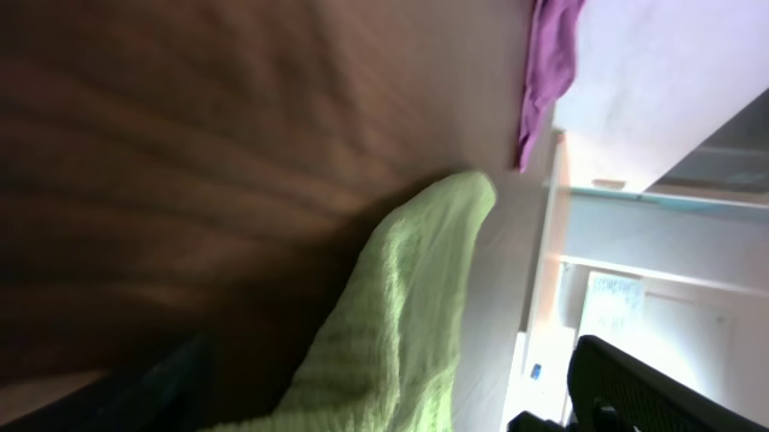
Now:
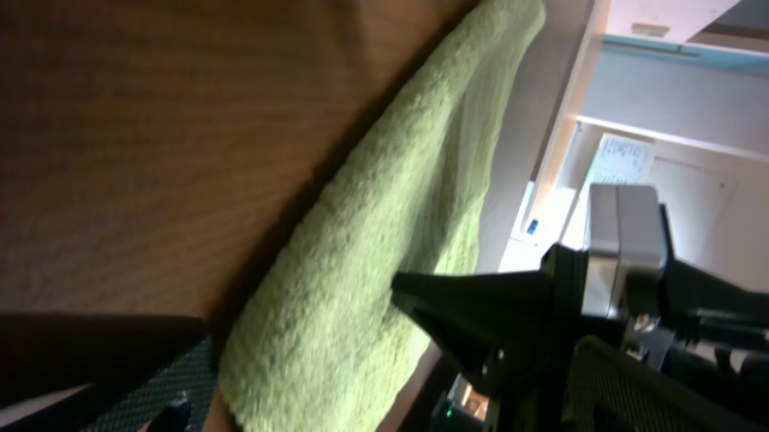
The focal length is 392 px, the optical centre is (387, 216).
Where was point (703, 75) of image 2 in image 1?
[669, 216]
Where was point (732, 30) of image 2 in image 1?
[682, 182]
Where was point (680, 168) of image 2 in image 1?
[673, 303]
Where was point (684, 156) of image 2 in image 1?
[674, 291]
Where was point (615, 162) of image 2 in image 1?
[608, 299]
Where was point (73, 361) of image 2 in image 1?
on the gripper
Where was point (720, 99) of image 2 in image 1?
[690, 237]
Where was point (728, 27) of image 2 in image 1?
[678, 179]
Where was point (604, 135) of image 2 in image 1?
[591, 273]
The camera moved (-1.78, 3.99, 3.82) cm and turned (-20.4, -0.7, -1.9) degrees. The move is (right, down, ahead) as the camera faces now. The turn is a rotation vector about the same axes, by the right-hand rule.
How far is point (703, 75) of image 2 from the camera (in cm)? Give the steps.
Match in image 1: (669, 216)
Lens distortion: small
With the camera's turn undone = (669, 216) rotated by (20.4, 0.7, 1.9) degrees = (697, 80)
Disparity in x = 697 - 703 = -6 px, too small to triangulate
Estimated depth ≈ 253.2 cm
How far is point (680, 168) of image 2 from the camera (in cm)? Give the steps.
Match in image 1: (673, 303)
Lens distortion: small
With the camera's turn undone = (673, 303) rotated by (20.4, 0.7, 1.9) degrees = (674, 171)
Disparity in x = 674 - 680 = -6 px, too small to triangulate
Estimated depth ≈ 288.3 cm
